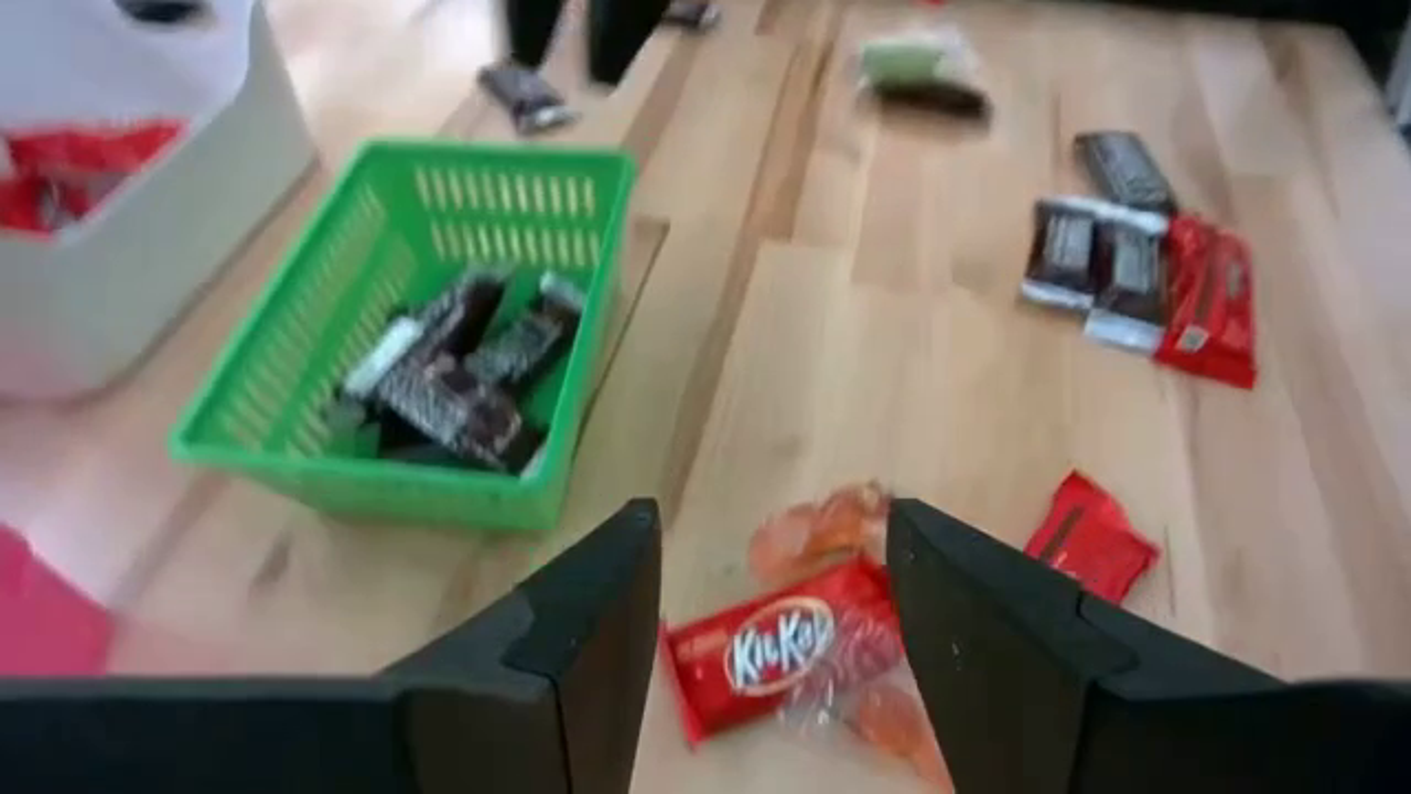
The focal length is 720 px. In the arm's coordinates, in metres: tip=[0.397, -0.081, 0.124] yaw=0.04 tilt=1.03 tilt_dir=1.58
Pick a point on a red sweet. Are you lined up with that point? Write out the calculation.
Red sweet: at (777, 647)
Spot straight below the gripper: (732, 732)
Gap right in the picture ~ 0.013 m
Gap up in the picture ~ 0.023 m
Picture right, in the arm's axes = (cos(yaw), sin(yaw)) = (cos(0.04), sin(0.04)) = (0.999, 0.040)
Picture up, in the arm's axes = (-sin(yaw), cos(yaw)) = (-0.040, 0.999)
Move = gap right * picture right + gap up * picture up = 0.013 * (0.999, 0.040) + 0.023 * (-0.040, 0.999) = (0.012, 0.023) m
New position = tip + move = (0.397, -0.081) + (0.012, 0.023) = (0.409, -0.058) m
Distance to move = sqrt(0.012**2 + 0.023**2) = 0.026 m
Lined up (within 0.02 m)? 0.026 >= 0.02, so no
